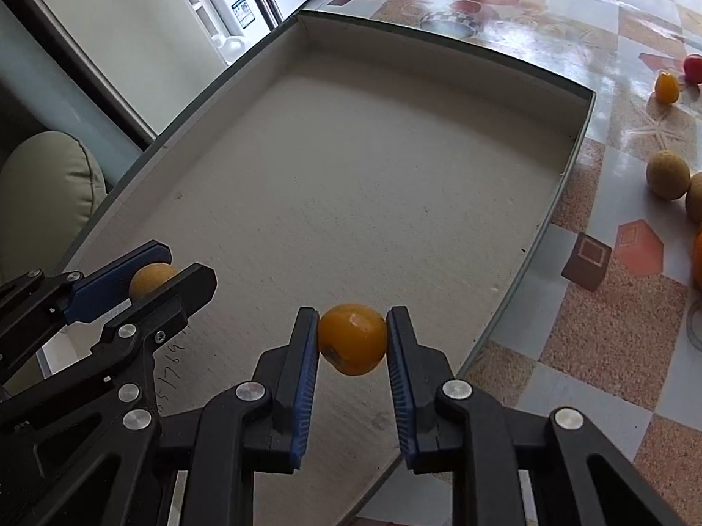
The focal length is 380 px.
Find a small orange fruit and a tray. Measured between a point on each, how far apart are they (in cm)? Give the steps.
Small orange fruit: pixel (350, 330), depth ~ 10.7 cm
Tray: pixel (380, 165), depth ~ 19.9 cm
Difference across the image ~ 6.5 cm
Depth difference = 19.9 - 10.7 = 9.2 cm
Distance = sqrt(difference across the image**2 + depth difference**2) = sqrt(6.5**2 + 9.2**2) = 11.3 cm
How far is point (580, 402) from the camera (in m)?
0.122
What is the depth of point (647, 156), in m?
0.162
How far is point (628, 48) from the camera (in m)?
0.200
